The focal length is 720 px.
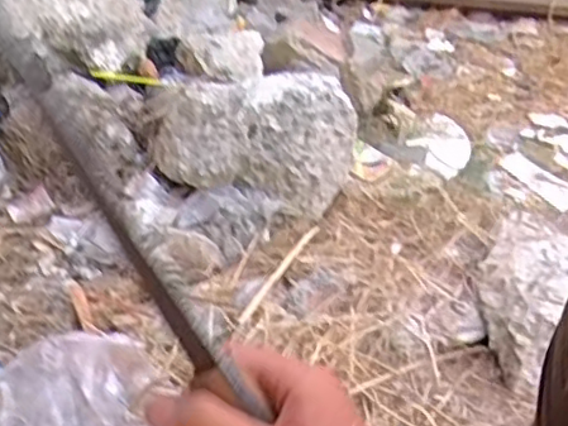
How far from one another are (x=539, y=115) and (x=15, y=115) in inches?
41.69

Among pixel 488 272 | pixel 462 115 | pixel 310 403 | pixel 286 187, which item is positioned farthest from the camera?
pixel 462 115

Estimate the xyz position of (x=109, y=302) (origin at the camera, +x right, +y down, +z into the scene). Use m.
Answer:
(-0.255, 0.131, 1.069)

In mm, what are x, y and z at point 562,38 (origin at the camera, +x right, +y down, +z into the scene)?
(693, -434, 1778)

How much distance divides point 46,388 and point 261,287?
374 mm

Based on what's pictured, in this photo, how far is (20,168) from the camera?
128.7cm

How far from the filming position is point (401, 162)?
139.4cm

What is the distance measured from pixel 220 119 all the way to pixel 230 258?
0.231m

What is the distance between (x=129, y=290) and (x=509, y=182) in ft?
2.415

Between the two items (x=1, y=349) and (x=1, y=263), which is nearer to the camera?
(x=1, y=349)

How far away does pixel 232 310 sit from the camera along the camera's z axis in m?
1.050

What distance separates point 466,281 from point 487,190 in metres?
0.287

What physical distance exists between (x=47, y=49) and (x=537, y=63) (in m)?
1.110

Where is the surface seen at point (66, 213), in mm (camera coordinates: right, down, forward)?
(-361, 0, 1206)

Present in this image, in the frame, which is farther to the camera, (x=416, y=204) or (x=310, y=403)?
(x=416, y=204)

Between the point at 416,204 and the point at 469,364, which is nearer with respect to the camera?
the point at 469,364

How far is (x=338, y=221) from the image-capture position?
49.56 inches

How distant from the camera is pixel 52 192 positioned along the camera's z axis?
1251mm

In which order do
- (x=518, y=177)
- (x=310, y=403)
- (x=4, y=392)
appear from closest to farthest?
(x=310, y=403)
(x=4, y=392)
(x=518, y=177)

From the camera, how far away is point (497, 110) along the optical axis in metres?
1.555

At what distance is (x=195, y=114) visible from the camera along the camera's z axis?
49.39 inches

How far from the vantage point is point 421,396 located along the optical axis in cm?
95.5

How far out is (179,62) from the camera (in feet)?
4.883
